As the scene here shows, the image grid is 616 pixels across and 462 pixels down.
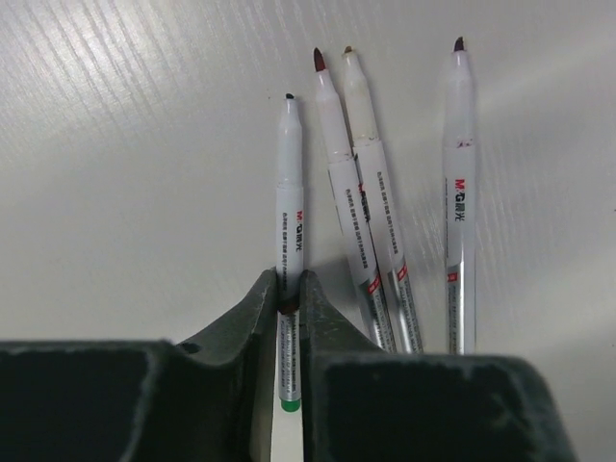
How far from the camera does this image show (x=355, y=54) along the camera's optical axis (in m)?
0.119

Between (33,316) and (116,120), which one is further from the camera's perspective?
(33,316)

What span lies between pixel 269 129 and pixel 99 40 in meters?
0.061

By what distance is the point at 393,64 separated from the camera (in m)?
0.121

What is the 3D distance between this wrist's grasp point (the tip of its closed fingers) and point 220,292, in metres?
0.036

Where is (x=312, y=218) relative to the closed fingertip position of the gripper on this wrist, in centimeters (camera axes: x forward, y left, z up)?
(-1.1, -0.1, 2.4)

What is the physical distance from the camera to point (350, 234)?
0.449 ft

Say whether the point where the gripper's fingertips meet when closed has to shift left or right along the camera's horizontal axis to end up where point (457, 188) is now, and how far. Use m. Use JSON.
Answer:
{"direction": "right", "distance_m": 0.050}

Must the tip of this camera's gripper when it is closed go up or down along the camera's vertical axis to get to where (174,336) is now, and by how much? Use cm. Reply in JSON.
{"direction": "down", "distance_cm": 2.5}

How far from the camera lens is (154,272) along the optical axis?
149 mm

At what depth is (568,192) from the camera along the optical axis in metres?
0.134

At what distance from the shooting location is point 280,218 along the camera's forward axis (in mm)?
135

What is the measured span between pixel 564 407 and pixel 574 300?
0.055 m

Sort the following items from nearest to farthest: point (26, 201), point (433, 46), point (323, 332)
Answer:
point (323, 332), point (433, 46), point (26, 201)

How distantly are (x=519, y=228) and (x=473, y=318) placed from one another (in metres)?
0.038

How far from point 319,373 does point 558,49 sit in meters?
0.136

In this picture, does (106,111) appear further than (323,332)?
Yes

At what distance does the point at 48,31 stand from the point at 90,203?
57mm

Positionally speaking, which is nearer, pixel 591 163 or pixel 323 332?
pixel 323 332

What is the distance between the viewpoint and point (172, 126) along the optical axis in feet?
0.424

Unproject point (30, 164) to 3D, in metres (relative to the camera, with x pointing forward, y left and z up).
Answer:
(0.135, 0.100, 0.025)

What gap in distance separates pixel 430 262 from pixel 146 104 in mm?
117

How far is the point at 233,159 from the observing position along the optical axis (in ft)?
0.435

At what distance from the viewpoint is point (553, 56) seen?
119 millimetres

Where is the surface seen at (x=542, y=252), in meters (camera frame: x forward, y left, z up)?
(0.143, -0.090, -0.007)

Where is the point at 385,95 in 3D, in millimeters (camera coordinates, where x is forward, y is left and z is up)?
(124, -26, 46)

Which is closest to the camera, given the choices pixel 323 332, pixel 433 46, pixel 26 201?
pixel 323 332
